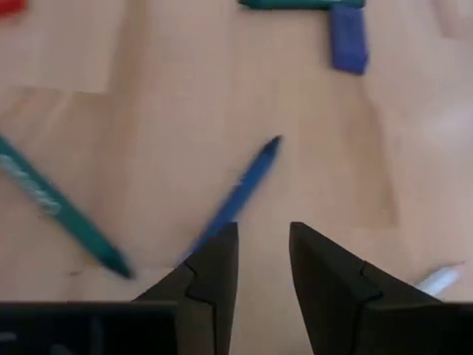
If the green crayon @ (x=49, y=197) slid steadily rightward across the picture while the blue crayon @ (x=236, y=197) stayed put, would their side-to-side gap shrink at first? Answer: yes
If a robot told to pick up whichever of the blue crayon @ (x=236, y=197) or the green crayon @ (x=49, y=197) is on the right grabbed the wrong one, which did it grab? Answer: the green crayon
